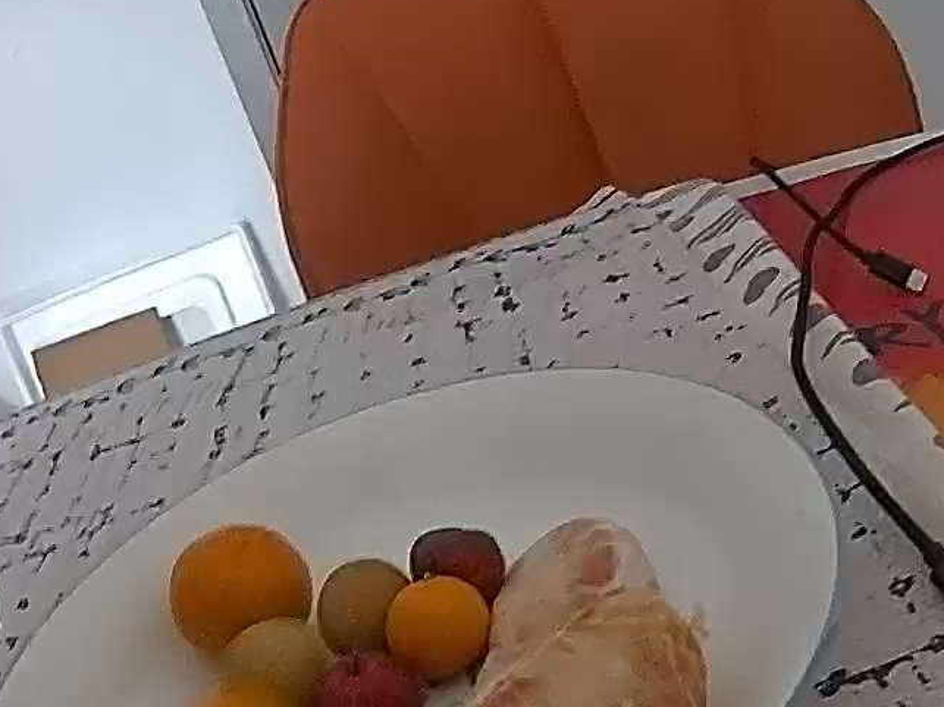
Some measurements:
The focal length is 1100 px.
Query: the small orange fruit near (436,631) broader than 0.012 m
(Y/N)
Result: Y
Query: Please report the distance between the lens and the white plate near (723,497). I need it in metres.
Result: 0.250 m
